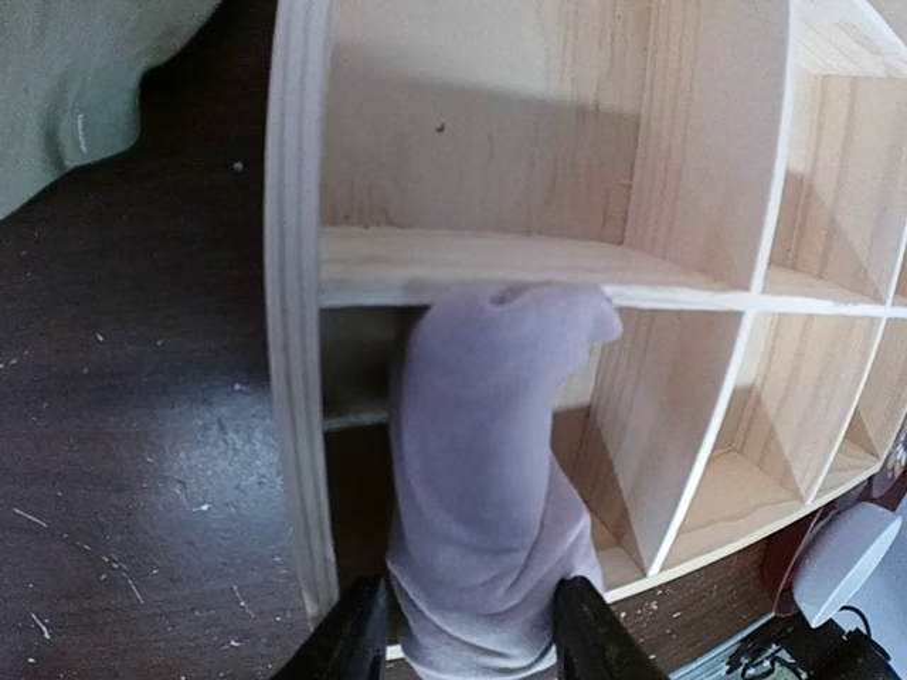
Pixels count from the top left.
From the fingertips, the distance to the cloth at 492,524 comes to 1.1 inches.
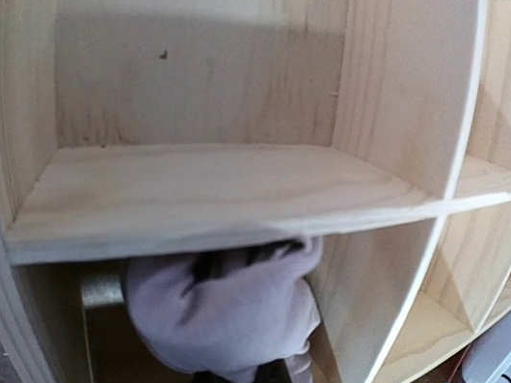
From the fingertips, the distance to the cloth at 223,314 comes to 1.7 inches.
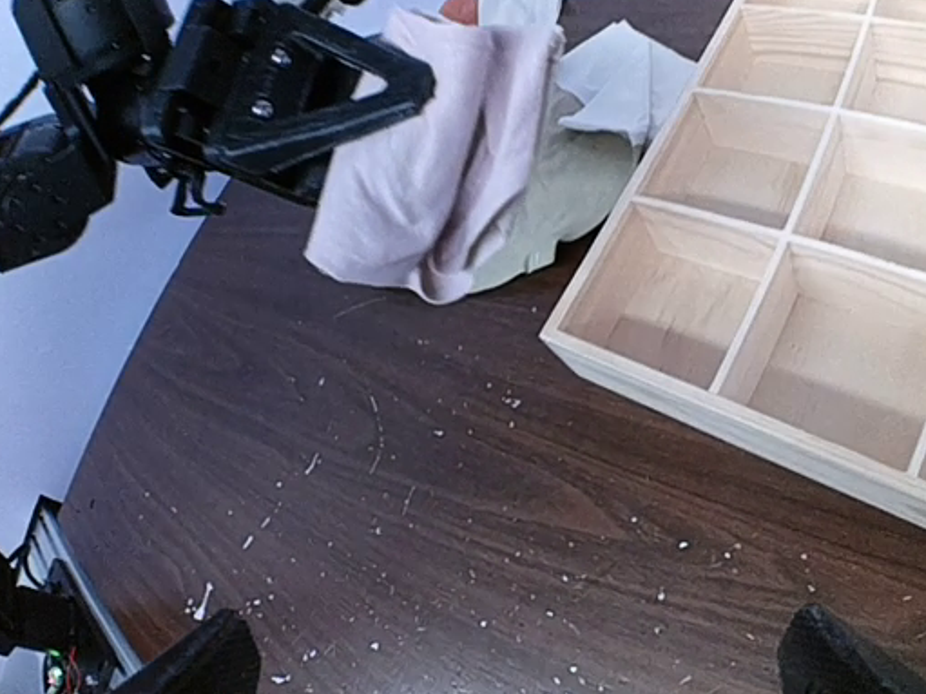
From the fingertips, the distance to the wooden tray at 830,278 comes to 9.1 inches.
